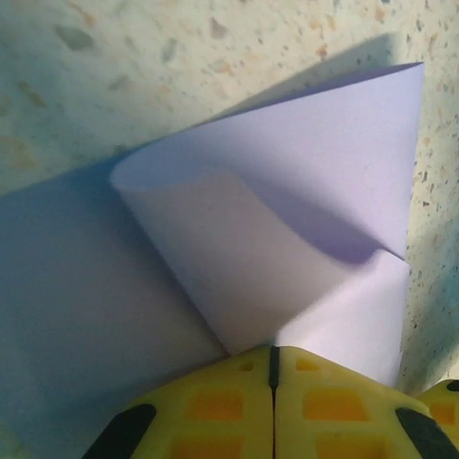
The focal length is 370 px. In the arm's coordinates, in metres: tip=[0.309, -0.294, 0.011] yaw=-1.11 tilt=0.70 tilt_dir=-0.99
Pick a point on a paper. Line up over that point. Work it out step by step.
Paper: pixel (272, 207)
Where the gripper would land: (268, 361)
Gap right in the image ≈ -0.001 m
Gap up in the image ≈ 0.043 m
Image right, in the arm's axes = (cos(yaw), sin(yaw)) = (cos(-1.11), sin(-1.11)) = (0.445, -0.896)
Image up, in the arm's axes = (-sin(yaw), cos(yaw)) = (0.896, 0.445)
Move = gap right × image right + gap up × image up = -0.001 × (0.445, -0.896) + 0.043 × (0.896, 0.445) = (0.038, 0.020) m
Goal = tip + move = (0.309, -0.294) + (0.038, 0.020) = (0.347, -0.274) m
Distance to move = √(0.038² + 0.020²) = 0.043 m
Lined up to begin with (within 0.02 m)? 0.043 ≥ 0.02, so no
